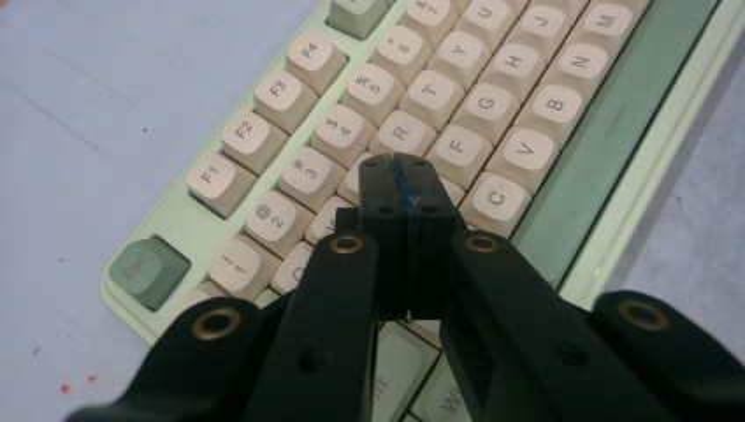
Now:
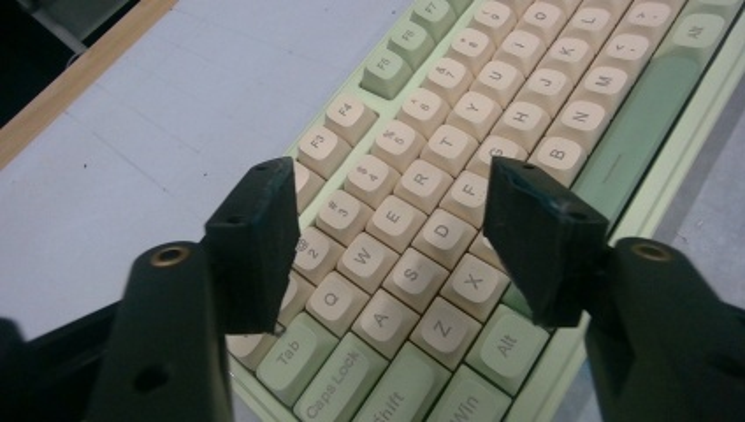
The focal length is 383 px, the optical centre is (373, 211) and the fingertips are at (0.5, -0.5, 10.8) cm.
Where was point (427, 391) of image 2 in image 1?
[415, 375]
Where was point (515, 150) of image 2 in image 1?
[508, 100]
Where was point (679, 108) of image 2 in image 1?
[685, 53]
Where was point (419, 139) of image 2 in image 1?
[397, 87]
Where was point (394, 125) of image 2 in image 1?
[368, 70]
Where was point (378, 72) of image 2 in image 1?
[348, 6]
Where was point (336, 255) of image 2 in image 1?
[305, 223]
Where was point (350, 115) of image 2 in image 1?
[316, 57]
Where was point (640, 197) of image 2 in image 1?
[642, 154]
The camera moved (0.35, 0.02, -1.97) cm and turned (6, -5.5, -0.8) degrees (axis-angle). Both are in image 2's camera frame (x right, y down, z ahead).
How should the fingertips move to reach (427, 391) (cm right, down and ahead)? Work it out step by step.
In image 1: (415, 375)
Lens distortion: small
With the camera's turn undone = (415, 375) rotated by (-6, 5.5, 0.8) degrees = (453, 429)
Shift in y = 429 - 391 = 38 px
Pixels from centre = 429 - 211 = 218 px
Depth = (focal length * move down - pixels from centre * move ahead) / shift = (383 * 0.02 - 218 * (-1.97)) / 38 = (7.66 - (-429.46)) / 38 = 437.12 / 38 = 11.5 cm
Right of the camera = (x - centre x) * depth / focal length = (427 - 373) * 11.5 / 383 = 1.6 cm
Down from the camera = (y - centre y) * depth / focal length = (391 - 211) * 11.5 / 383 = 5.4 cm
Offset = (right, down, depth) - fingertips = (1.6, 5.4, 11.5) - (0.5, -0.5, 10.8) = (1.1, 5.9, 0.7) cm
Between the fingers? no
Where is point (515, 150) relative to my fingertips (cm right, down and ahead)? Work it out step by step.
In image 1: (508, 100)
Lens distortion: small
With the camera's turn undone = (508, 100) rotated by (-6, 5.5, 0.8) degrees = (548, 141)
Shift in x = 548 - 515 = 33 px
Pixels from centre = 548 - 373 = 175 px
Depth = (focal length * move right - pixels from centre * move ahead) / shift = (383 * 0.35 - 175 * (-1.97)) / 33 = (134.05 - (-344.75)) / 33 = 478.8 / 33 = 14.5 cm
Right of the camera = (x - centre x) * depth / focal length = (515 - 373) * 14.5 / 383 = 5.4 cm
Down from the camera = (y - centre y) * depth / focal length = (150 - 211) * 14.5 / 383 = -2.3 cm
Offset = (right, down, depth) - fingertips = (5.4, -2.3, 14.5) - (0.5, -0.5, 10.8) = (4.9, -1.8, 3.7) cm
Between the fingers? no
